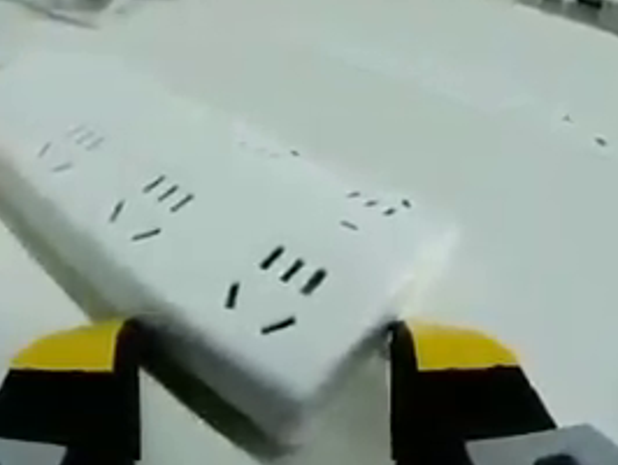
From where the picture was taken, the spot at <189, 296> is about 12.5 centimetres away.
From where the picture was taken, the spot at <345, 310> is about 12.6 centimetres away.
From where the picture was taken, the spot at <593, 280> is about 19.0 centimetres away.
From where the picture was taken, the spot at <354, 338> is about 12.2 centimetres away.
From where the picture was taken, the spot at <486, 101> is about 33.8 centimetres away.
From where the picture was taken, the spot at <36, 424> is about 7.2 centimetres away.
